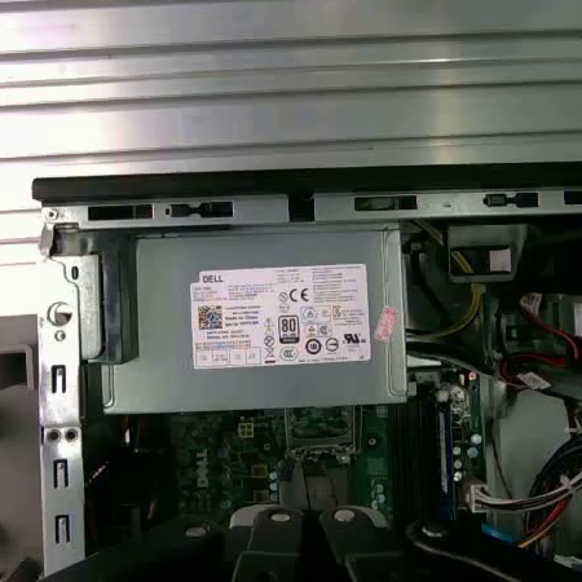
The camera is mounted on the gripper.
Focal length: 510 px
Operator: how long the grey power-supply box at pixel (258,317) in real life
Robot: Maybe 116 millimeters.
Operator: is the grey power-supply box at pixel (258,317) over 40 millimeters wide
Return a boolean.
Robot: True
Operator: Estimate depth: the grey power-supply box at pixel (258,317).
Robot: 224 millimeters.
